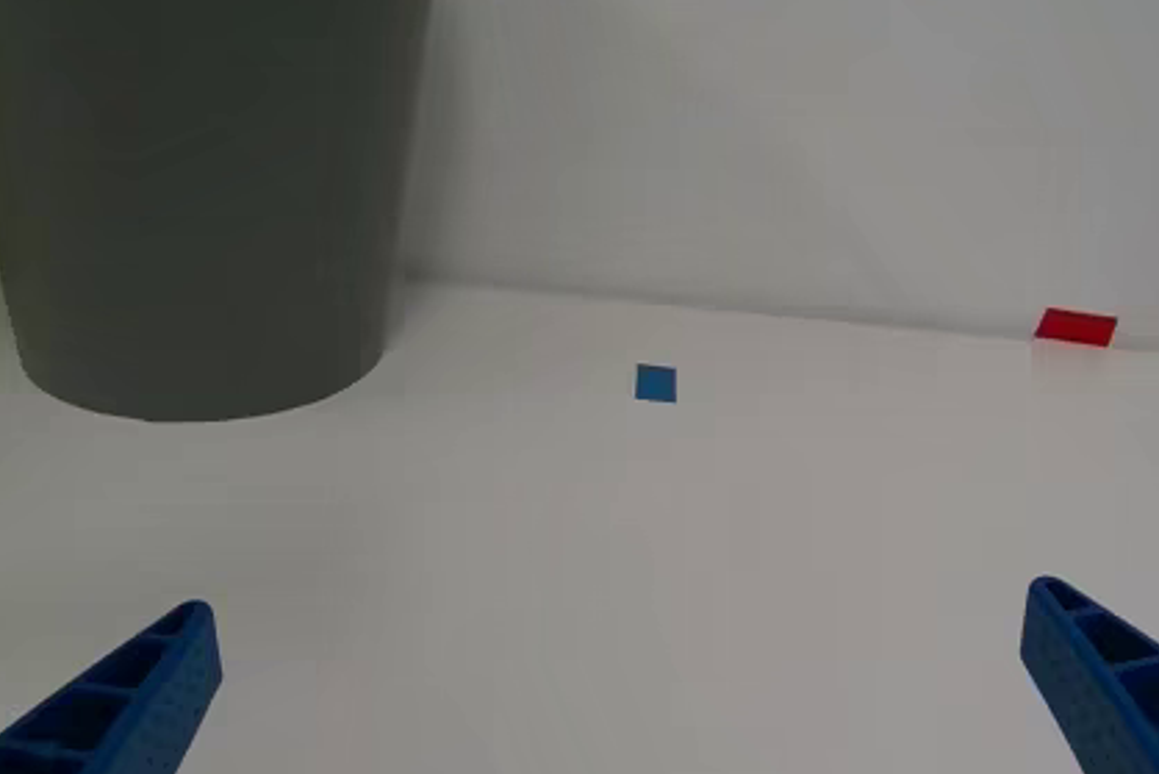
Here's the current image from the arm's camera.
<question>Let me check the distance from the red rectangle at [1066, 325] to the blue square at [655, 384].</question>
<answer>27 centimeters</answer>
